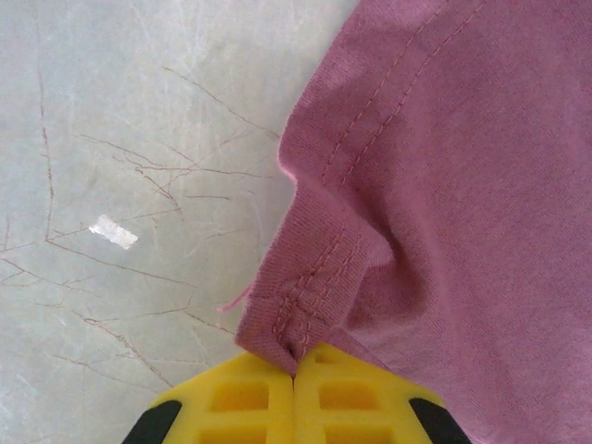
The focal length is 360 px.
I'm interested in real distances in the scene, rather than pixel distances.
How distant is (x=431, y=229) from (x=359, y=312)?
2.9 cm

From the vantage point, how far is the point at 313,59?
0.08 meters

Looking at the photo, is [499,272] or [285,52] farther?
[499,272]

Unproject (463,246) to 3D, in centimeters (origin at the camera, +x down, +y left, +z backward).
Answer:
(0.7, -4.9, -10.1)

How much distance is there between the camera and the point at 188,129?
8.6 cm

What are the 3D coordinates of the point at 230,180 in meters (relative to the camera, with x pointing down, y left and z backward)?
(-0.011, 0.015, -0.091)

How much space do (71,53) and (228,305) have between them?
0.07 m

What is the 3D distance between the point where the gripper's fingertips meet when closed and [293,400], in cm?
3.0

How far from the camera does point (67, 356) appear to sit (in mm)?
101

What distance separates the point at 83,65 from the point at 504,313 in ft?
0.43

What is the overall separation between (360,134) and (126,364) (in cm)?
9.1

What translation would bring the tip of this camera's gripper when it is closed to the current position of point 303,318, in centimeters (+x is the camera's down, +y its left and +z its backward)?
(-1.4, -0.2, 1.1)

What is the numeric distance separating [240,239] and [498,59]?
0.08 m

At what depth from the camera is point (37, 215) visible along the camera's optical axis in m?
0.09

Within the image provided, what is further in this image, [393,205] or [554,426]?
[554,426]

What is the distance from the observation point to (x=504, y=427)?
0.402 ft

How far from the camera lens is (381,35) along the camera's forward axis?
0.08 m

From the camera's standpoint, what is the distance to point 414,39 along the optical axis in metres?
0.08

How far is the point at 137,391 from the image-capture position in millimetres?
107

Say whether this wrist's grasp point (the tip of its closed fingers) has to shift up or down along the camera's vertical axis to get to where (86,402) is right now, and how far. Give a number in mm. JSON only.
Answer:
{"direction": "down", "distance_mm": 18}

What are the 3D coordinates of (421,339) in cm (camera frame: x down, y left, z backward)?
(3.3, -3.7, -10.2)

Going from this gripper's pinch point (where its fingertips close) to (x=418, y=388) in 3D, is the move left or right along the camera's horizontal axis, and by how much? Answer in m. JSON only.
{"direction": "right", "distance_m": 0.023}

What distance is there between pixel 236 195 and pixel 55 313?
0.193ft

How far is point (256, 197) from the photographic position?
0.303 ft
